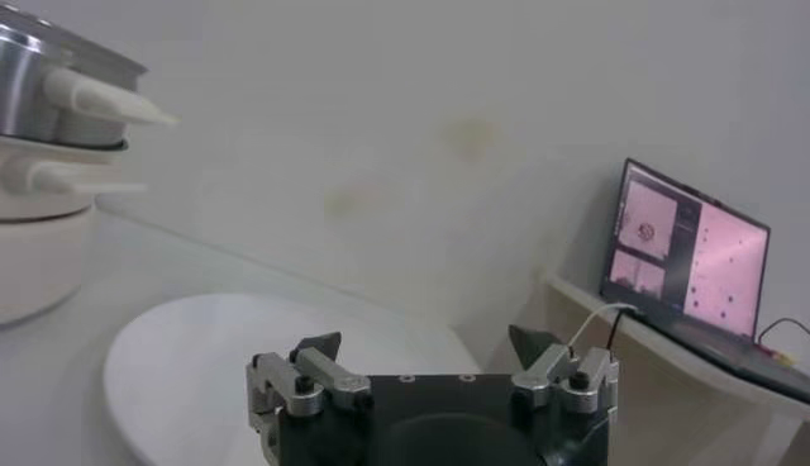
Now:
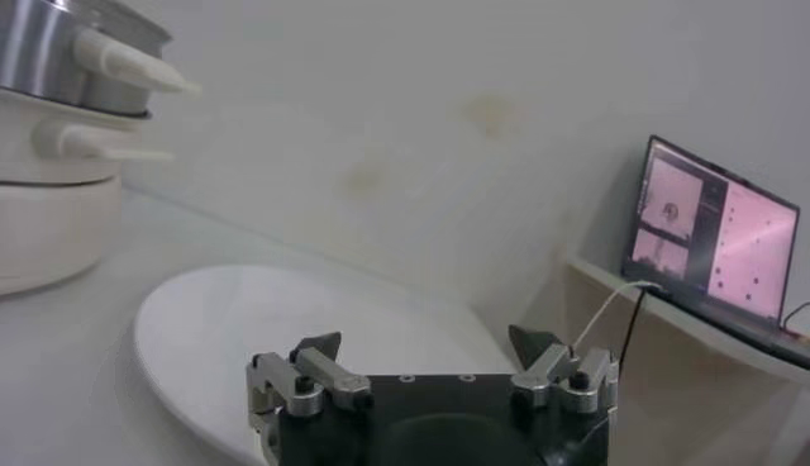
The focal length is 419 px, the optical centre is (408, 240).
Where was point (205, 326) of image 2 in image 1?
[182, 357]
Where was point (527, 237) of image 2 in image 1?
[508, 258]
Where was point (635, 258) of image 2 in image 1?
[613, 279]
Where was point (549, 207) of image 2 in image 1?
[530, 228]
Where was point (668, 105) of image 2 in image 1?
[643, 130]
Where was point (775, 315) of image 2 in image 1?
[749, 333]
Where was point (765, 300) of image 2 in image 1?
[739, 318]
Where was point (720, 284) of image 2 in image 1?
[696, 303]
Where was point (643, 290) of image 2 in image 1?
[620, 312]
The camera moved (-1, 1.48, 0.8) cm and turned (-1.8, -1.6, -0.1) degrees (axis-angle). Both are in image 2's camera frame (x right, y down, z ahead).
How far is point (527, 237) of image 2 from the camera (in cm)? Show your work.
Match in image 1: (508, 258)
Lens distortion: small
With the camera's turn undone = (508, 258) rotated by (1.8, 1.6, 0.1) degrees = (520, 245)
Disparity in y = 245 - 237 = 8 px, too small to triangulate
Estimated depth ≈ 76.6 cm
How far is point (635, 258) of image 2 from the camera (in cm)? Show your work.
Match in image 1: (613, 279)
Lens distortion: small
With the camera's turn undone = (613, 279) rotated by (1.8, 1.6, 0.1) degrees = (627, 267)
Disparity in y = 267 - 258 = 9 px, too small to triangulate
Estimated depth ≈ 69.1 cm
